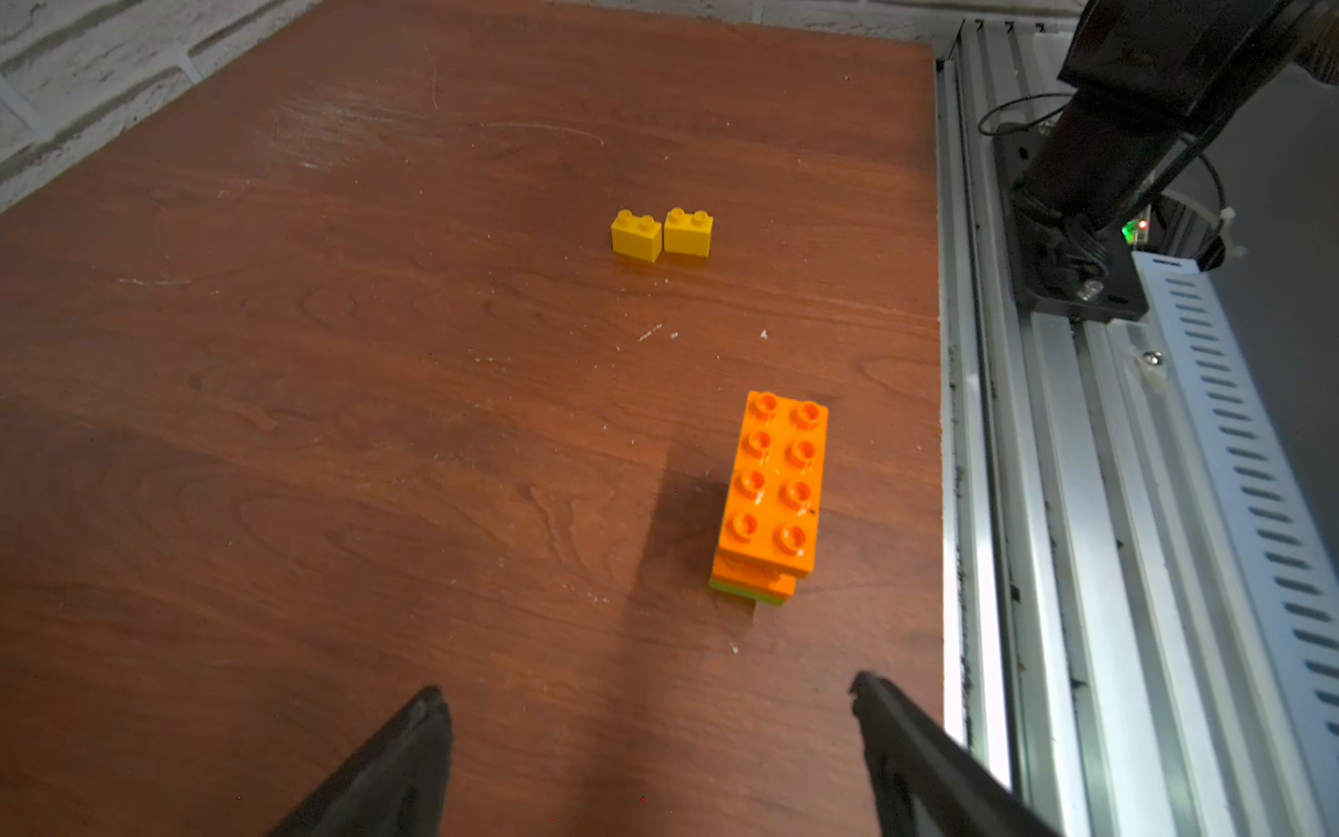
**Question:** Tell me how wide the orange brick at (769, 527) is. Answer in mm.
**Answer:** ~33 millimetres

**Question:** Determine the length of the orange brick at (769, 527). Answer in mm.
**Answer:** ~65 millimetres

